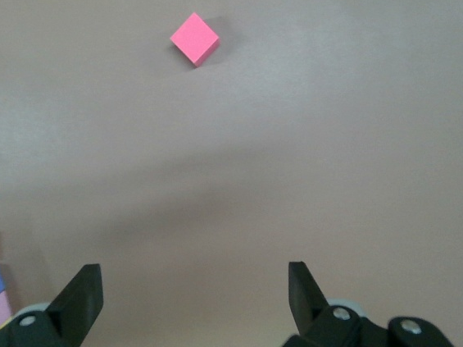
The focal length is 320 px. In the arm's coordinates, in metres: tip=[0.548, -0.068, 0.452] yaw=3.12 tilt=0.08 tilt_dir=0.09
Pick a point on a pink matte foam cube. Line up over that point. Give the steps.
Pink matte foam cube: at (196, 39)
Going straight down, the gripper lands at: (228, 152)
Gap right in the image ~ -0.050 m
Gap up in the image ~ 0.198 m
Image right, in the arm's axes = (cos(yaw), sin(yaw)) = (cos(3.12), sin(3.12)) = (-1.000, 0.022)
Image up, in the arm's axes = (-sin(yaw), cos(yaw)) = (-0.022, -1.000)
Move = gap right * image right + gap up * image up = -0.050 * (-1.000, 0.022) + 0.198 * (-0.022, -1.000) = (0.046, -0.199) m
Target = tip + move = (0.548, -0.068) + (0.046, -0.199) = (0.594, -0.267) m
Length of the move = sqrt(0.046**2 + (-0.199)**2) = 0.204 m
Already lined up (within 0.02 m)? 0.204 >= 0.02, so no
